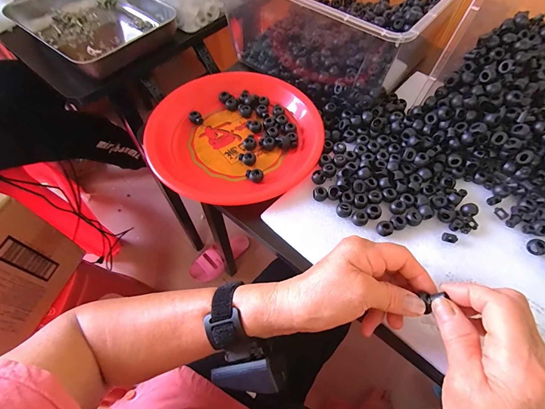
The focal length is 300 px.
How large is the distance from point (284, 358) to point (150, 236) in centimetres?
88.5

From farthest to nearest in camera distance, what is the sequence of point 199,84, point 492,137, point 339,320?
point 199,84 > point 492,137 > point 339,320

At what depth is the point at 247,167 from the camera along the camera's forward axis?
39.0cm

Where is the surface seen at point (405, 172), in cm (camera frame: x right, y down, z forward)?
(16.5, -3.9, 36.8)

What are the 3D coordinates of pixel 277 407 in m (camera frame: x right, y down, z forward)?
(0.006, 0.276, 0.402)

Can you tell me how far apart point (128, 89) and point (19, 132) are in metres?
0.55

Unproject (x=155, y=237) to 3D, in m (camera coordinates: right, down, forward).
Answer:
(-0.453, 0.128, 1.148)

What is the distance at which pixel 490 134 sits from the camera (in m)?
0.35

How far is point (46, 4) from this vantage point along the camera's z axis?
547mm

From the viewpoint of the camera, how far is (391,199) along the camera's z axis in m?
0.35

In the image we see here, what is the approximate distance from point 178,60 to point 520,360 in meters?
0.74

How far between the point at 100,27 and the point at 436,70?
0.63 m

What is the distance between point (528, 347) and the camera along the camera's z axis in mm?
185

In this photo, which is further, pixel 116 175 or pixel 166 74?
pixel 116 175

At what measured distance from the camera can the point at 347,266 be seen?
0.24 metres

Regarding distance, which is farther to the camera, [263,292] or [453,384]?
[263,292]

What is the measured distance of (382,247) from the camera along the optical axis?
258mm

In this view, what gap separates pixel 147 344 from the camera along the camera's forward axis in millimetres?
277

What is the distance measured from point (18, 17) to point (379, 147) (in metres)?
0.65

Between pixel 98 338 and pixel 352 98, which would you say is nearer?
pixel 98 338

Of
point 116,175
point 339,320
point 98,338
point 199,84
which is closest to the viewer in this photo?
point 339,320

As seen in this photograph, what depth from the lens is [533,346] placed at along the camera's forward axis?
18.7 cm

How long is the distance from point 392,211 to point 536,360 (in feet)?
0.61
